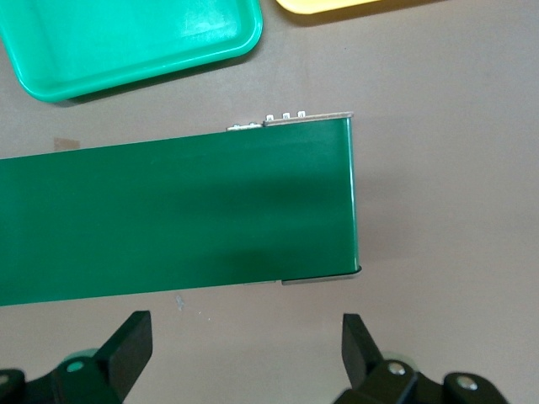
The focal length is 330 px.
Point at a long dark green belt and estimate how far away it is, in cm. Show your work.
Location: (238, 206)
Edges: (168, 140), (181, 287)
Apparent size = √((181 - 168)² + (287 - 140)²) = 148 px
Real size ≈ 14.5 cm
Distance from the camera = focal length · real size / apparent size = 330 · 14.5 / 148 = 32.3 cm
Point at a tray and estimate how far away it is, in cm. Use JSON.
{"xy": [70, 50], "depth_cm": 34.0}
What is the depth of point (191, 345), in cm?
42.7
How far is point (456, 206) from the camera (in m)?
0.377
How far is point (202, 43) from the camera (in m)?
0.336
